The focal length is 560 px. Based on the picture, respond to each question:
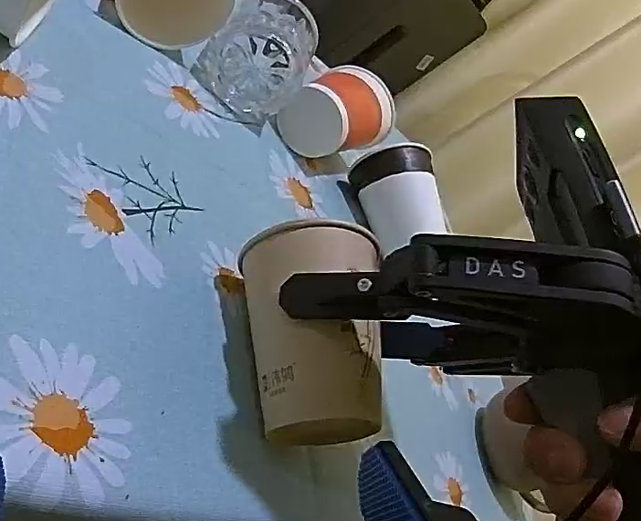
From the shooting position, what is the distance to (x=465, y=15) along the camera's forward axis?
4.235 ft

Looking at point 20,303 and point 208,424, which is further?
point 208,424

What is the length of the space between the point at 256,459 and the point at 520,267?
5.35 inches

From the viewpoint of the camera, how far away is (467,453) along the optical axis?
17.06 inches

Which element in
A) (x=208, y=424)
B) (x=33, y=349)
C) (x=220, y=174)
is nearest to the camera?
(x=33, y=349)

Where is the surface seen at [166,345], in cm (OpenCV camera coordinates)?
(-6.3, 3.5, 22.3)

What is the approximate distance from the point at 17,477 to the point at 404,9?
132.8 centimetres

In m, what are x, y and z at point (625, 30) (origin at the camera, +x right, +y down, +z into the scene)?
(0.742, -0.533, 1.106)

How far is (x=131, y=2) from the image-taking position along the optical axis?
1.021ft

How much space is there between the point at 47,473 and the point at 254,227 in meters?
0.200

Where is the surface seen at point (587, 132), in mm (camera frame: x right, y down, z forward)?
(114, -54, 214)

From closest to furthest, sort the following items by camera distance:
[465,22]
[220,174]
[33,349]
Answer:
[33,349] → [220,174] → [465,22]

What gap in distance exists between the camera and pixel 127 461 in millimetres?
179

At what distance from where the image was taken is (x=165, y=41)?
1.120 ft

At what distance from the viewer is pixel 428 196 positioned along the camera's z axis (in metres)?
0.445

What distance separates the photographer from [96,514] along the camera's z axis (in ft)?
0.527

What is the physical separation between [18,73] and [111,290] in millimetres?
118

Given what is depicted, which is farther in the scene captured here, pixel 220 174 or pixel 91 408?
pixel 220 174

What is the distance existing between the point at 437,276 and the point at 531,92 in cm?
122.7

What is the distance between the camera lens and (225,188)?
0.321 metres

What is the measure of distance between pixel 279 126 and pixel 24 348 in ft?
0.967

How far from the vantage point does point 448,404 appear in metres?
0.444
